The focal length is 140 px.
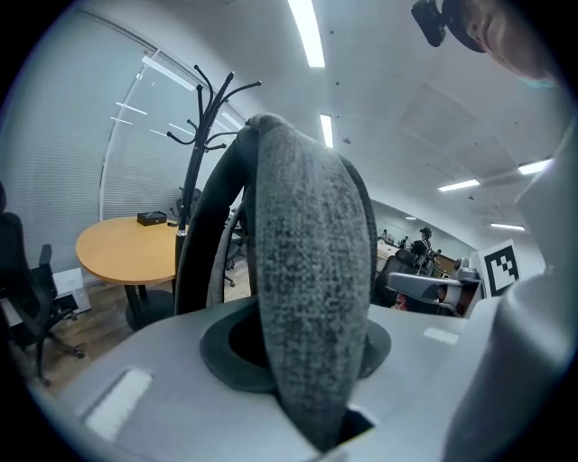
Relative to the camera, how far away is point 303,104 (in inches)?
90.83

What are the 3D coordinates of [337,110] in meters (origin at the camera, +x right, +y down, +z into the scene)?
(0.974, -2.450, 2.220)

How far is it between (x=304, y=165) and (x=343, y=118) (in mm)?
3446

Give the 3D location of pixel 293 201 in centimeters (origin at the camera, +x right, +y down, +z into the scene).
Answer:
(0.1, -1.3, 6.3)

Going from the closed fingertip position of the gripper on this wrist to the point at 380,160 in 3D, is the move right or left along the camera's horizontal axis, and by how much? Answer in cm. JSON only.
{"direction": "right", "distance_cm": 223.0}

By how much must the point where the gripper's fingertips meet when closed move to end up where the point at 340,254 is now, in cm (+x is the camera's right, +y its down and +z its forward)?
(1.5, -4.2, -5.0)

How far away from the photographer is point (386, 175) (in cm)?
296.0

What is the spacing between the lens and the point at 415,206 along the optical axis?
300.0 cm

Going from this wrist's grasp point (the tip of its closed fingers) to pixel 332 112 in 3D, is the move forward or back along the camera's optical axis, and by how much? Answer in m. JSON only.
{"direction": "forward", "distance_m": 2.189}

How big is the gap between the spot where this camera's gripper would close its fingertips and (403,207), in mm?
4380

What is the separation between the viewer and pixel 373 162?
9.613 ft

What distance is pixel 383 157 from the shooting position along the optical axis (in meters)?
2.733

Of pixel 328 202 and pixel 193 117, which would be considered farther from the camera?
pixel 193 117

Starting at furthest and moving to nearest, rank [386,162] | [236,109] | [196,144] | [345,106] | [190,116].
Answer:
[386,162], [345,106], [236,109], [190,116], [196,144]

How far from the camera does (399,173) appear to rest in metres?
2.803

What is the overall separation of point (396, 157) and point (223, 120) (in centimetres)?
366.1

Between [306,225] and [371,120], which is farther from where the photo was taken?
[371,120]

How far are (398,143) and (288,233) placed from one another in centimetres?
378.0

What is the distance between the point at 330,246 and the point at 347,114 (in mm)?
3422

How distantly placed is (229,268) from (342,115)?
3.635 metres

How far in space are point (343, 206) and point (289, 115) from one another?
12.343 ft

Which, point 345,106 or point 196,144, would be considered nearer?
point 196,144

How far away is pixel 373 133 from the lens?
237.6cm

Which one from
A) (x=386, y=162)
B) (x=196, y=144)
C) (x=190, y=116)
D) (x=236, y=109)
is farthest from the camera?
(x=386, y=162)

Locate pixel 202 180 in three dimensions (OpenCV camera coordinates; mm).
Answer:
(-1203, -669, 1634)

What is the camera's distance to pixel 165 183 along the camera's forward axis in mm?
1183

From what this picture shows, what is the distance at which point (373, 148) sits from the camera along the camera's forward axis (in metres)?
2.668
